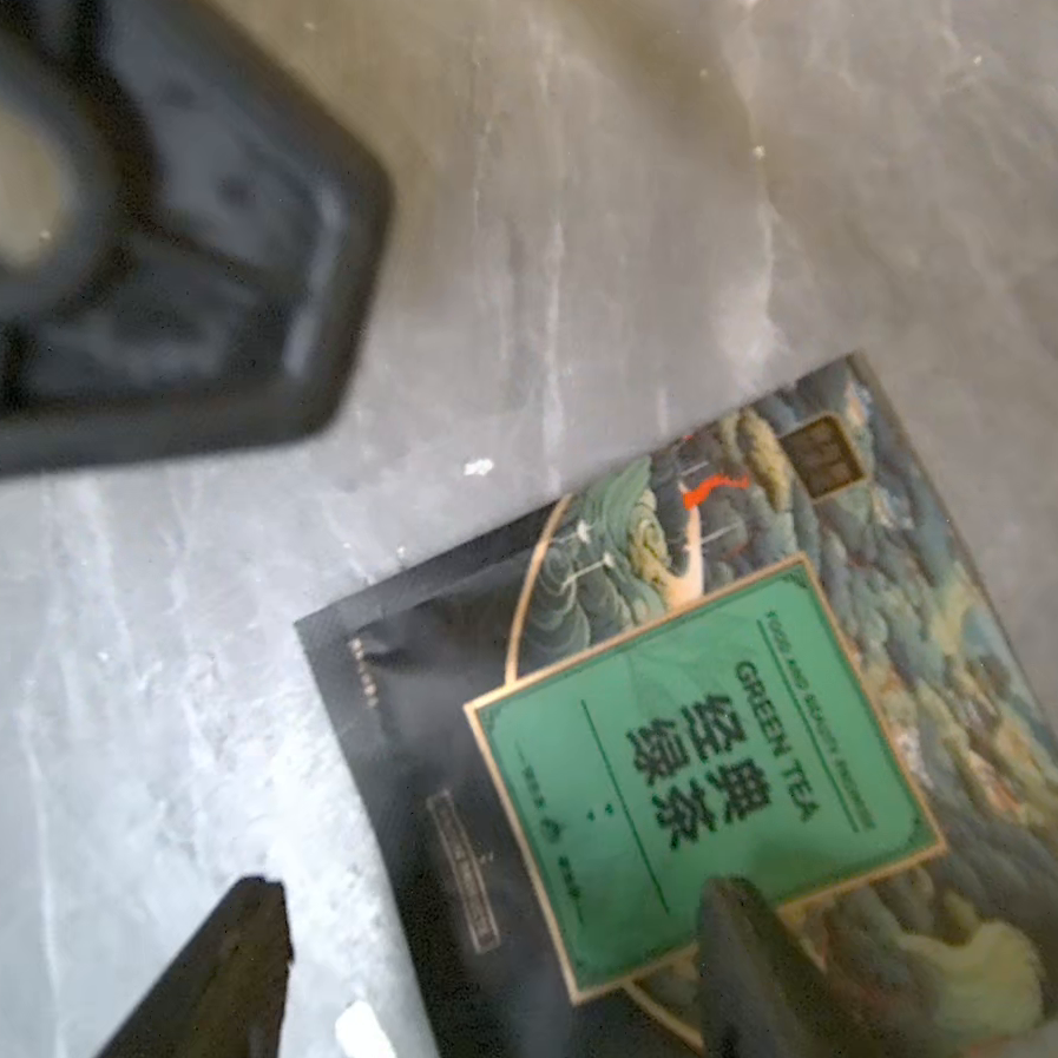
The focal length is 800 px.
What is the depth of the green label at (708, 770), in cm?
11.0
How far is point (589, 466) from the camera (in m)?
0.122
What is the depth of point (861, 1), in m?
0.125
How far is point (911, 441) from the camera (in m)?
0.113
